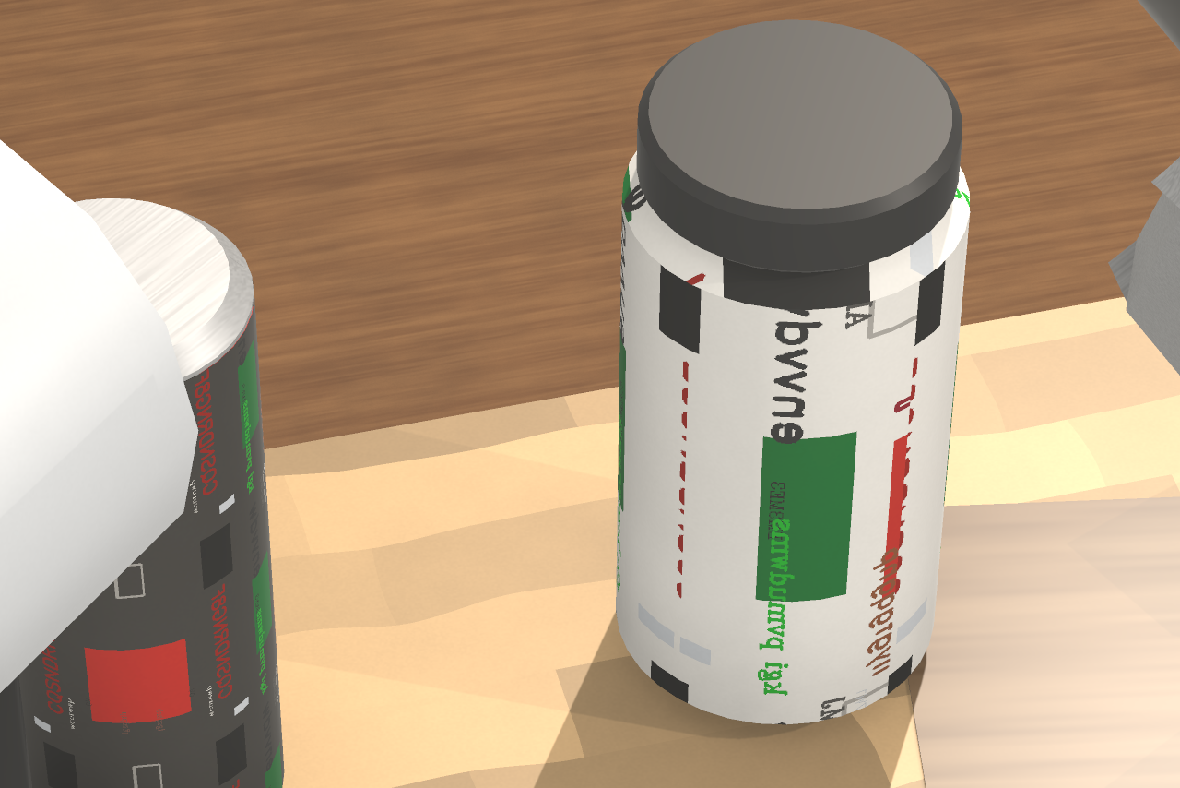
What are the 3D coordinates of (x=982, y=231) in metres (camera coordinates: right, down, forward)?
(0.203, -0.084, 2.161)

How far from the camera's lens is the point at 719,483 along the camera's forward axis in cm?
79.3

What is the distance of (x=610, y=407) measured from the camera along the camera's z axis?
0.912m

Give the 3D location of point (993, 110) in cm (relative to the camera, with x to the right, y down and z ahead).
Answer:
(21.6, -15.2, 223.6)

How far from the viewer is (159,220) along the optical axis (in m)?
0.749

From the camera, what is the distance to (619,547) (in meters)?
0.840

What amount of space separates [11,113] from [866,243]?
152.1cm

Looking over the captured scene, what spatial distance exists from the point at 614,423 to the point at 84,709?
0.175 meters

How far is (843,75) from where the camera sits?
779 mm

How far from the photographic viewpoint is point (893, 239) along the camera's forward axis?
2.488 ft

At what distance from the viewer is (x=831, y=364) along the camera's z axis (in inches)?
30.29

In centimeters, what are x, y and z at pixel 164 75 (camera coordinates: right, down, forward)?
(-23.0, -17.2, 225.4)

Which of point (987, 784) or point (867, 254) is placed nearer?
point (867, 254)

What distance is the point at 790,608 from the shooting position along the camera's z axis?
811 millimetres

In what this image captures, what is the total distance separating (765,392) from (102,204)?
0.127 metres

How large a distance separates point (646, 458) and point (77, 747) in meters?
0.122

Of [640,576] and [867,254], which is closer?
[867,254]

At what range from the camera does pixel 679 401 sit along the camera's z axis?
0.786m

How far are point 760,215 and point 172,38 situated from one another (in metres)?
1.558

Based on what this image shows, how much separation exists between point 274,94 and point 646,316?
1478mm
